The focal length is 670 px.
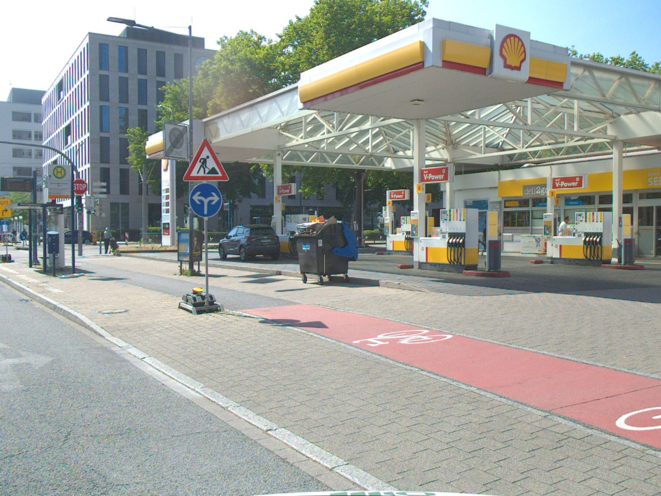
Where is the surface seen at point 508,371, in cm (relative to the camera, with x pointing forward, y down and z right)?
(691, 123, 185)

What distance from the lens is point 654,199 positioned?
2824 cm

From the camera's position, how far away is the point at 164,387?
6.97 m

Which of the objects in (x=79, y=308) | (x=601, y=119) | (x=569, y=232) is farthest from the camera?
(x=601, y=119)

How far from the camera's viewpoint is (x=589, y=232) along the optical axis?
81.5 ft

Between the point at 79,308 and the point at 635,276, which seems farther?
the point at 635,276

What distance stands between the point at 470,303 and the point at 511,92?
845 centimetres

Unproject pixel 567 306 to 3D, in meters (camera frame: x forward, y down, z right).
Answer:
(11.40, 0.96, 4.08)

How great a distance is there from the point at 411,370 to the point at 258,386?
1.63m

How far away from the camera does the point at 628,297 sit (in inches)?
517

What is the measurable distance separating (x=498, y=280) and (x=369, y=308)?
7245 mm

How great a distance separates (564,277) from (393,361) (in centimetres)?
1320

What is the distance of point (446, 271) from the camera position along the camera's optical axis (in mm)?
21483

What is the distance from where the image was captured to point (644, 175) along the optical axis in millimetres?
28281

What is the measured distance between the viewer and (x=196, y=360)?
26.8 ft

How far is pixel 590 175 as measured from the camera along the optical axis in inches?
1206

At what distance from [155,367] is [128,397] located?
1430 millimetres

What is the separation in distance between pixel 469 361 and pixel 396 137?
29.5 meters

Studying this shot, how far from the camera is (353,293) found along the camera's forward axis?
569 inches

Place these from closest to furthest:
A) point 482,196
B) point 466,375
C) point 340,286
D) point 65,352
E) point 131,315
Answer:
1. point 466,375
2. point 65,352
3. point 131,315
4. point 340,286
5. point 482,196

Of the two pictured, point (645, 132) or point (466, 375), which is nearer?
point (466, 375)

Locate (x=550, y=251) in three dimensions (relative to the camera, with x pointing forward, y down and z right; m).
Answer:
(26.57, 0.15, 8.84)

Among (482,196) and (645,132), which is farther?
(482,196)
